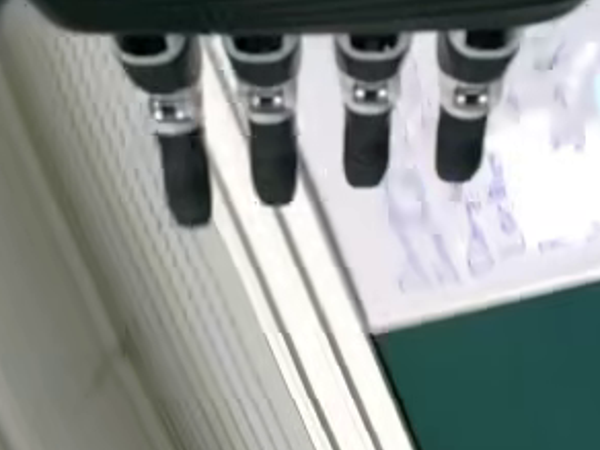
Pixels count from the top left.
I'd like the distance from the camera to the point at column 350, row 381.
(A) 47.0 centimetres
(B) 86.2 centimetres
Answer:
B
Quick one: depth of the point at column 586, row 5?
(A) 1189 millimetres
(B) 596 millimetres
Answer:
B
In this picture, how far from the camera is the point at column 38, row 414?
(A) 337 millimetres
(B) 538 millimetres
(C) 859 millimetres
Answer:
C
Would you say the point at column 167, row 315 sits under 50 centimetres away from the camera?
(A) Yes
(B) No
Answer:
B
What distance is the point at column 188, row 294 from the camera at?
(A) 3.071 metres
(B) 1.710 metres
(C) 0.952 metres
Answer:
C
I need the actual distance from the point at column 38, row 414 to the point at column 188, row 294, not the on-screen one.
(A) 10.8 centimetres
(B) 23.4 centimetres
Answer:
B
